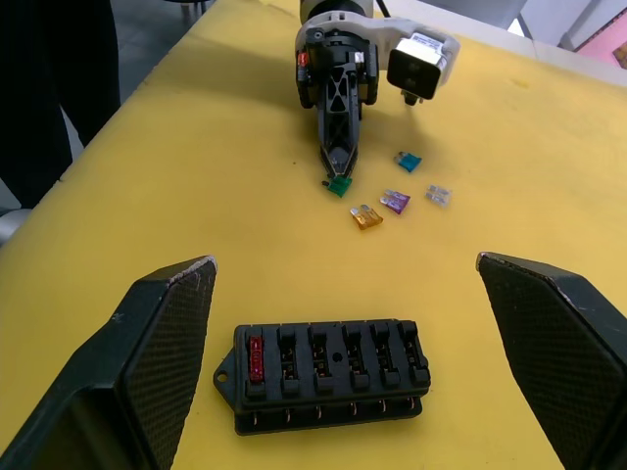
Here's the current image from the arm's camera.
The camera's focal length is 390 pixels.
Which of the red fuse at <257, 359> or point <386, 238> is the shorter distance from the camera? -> Going with the red fuse at <257, 359>.
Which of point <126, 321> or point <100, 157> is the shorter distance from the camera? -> Going with point <126, 321>.
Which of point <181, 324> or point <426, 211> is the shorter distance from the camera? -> Going with point <181, 324>.
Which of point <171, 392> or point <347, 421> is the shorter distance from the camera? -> Going with point <171, 392>.
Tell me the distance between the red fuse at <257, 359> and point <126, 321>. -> 10.8 centimeters or so.
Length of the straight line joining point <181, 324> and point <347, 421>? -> 12.3 centimeters
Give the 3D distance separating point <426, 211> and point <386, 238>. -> I get 4.7 centimeters.
